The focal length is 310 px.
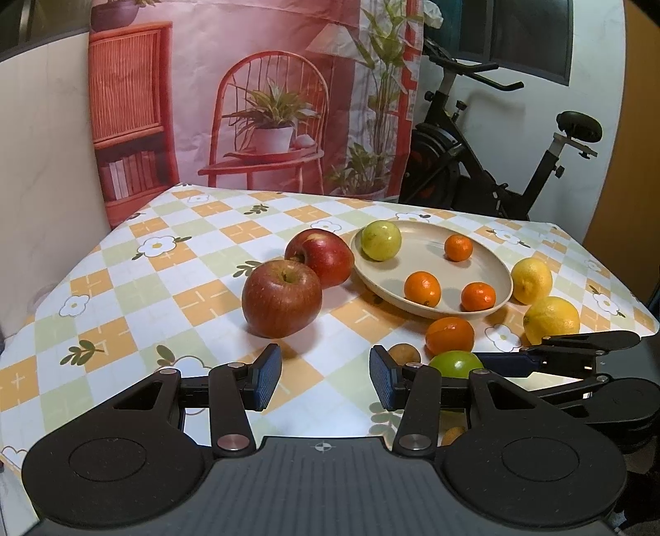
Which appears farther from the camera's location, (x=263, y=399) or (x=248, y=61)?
(x=248, y=61)

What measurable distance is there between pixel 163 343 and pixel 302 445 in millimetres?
225

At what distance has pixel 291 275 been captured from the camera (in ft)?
0.802

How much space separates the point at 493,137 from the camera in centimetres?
129.6

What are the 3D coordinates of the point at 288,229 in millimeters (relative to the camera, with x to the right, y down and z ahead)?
(-49, -69, 430)

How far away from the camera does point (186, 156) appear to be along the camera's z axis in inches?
29.06

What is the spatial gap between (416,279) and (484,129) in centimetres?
149.4

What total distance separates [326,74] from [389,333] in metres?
0.948

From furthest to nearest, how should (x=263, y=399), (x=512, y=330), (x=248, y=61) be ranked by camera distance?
(x=248, y=61) → (x=512, y=330) → (x=263, y=399)

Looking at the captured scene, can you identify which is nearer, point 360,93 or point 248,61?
point 248,61

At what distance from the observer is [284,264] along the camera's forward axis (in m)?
0.250

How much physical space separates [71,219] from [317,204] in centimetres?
84.3

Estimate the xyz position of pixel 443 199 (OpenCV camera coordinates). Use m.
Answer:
(0.578, -0.385, 1.382)

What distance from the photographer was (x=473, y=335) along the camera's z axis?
0.786 feet

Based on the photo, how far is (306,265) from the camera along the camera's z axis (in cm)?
28.6

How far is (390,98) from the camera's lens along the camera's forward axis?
110.0 centimetres

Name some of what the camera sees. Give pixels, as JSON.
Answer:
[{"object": "exercise bike", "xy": [481, 191]}]

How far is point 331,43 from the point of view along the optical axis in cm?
81.0
